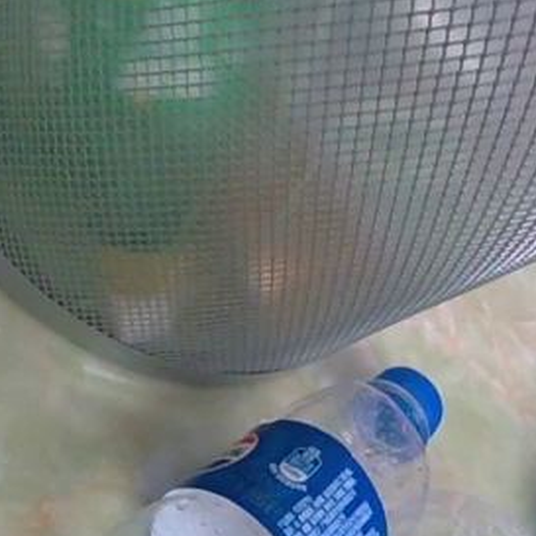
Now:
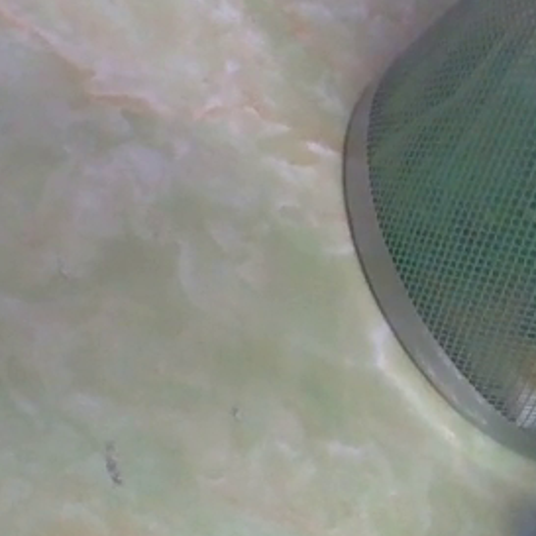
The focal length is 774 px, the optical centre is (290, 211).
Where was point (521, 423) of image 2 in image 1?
[125, 338]
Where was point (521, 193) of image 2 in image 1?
[16, 40]
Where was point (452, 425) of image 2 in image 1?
[51, 352]
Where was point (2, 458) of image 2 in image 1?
out of view
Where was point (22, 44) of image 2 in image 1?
out of view
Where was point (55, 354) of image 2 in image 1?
out of view
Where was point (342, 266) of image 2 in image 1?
out of view
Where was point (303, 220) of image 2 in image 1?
out of view
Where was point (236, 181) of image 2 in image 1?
out of view
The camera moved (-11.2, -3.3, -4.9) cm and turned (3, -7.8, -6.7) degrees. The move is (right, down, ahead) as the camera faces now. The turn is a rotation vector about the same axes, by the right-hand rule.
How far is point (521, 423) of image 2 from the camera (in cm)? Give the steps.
Match in image 1: (125, 338)
Lens distortion: small
Without the rotation = (125, 338) rotated by (-3, 7.8, 6.7) degrees = (216, 363)
Parallax in x = 216 - 521 = -305 px
Pixels from centre = 216 - 290 = -74 px
Depth = (focal length × move right - pixels from centre × move ahead) / parallax = (774 × (-11.2) - (-74) × (-4.9)) / (-305) = (-8668.8 - 362.6) / (-305) = -9031.4 / (-305) = 29.6 cm
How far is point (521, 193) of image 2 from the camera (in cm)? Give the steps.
Match in image 1: (16, 40)
Lens distortion: small
Without the rotation = (16, 40) rotated by (-3, 7.8, 6.7) degrees = (150, 64)
Parallax in x = 150 - 521 = -371 px
Pixels from centre = 150 - 290 = -140 px
Depth = (focal length × move right - pixels from centre × move ahead) / parallax = (774 × (-11.2) - (-140) × (-4.9)) / (-371) = (-8668.8 - 686) / (-371) = -9354.8 / (-371) = 25.2 cm
